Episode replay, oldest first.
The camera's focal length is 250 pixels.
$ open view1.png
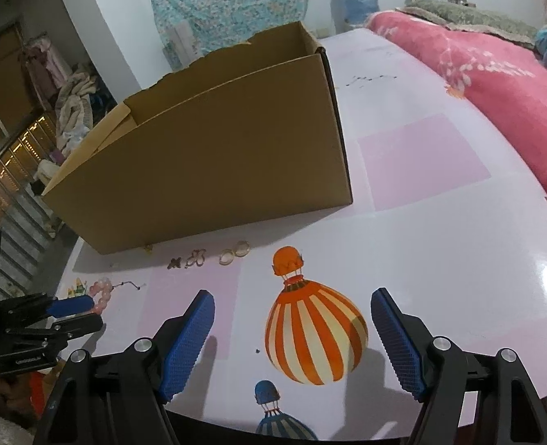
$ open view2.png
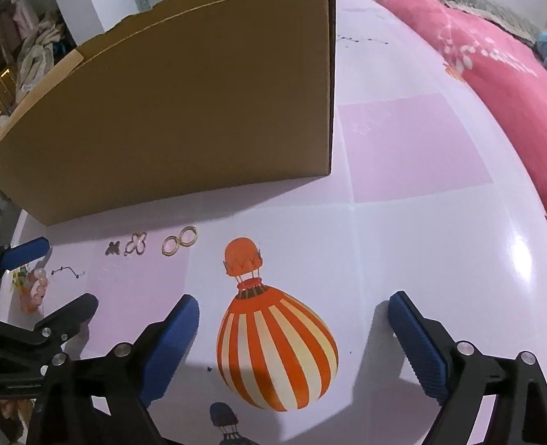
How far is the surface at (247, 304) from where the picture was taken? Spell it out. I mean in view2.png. thirteen centimetres
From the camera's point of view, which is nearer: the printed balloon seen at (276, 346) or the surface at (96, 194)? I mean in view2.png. the printed balloon seen at (276, 346)
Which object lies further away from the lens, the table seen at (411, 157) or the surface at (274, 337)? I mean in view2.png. the table seen at (411, 157)
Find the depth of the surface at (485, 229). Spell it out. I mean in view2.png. eleven centimetres
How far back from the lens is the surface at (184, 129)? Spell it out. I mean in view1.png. fourteen centimetres
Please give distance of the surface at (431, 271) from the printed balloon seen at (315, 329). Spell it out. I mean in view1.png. eight centimetres
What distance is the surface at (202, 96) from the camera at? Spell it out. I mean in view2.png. ten centimetres
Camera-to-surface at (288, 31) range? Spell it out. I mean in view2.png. seven centimetres
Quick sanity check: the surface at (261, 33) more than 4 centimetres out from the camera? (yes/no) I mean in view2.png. yes
